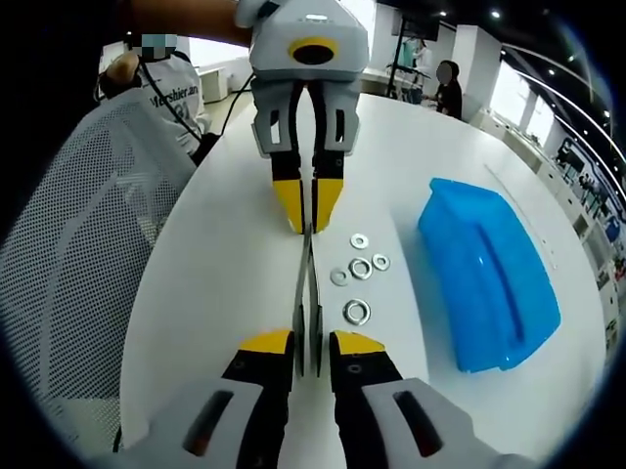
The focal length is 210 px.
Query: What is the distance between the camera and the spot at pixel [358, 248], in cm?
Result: I'd say 17.1 centimetres.
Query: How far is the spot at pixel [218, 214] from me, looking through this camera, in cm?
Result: 18.6 centimetres, roughly.
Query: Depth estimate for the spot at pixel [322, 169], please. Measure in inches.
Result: 5.8 inches, roughly.
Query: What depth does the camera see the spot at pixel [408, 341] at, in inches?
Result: Roughly 4.8 inches from the viewpoint.
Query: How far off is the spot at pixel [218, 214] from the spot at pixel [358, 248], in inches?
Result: Approximately 5.3 inches.
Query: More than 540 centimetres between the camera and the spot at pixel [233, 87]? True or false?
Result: false
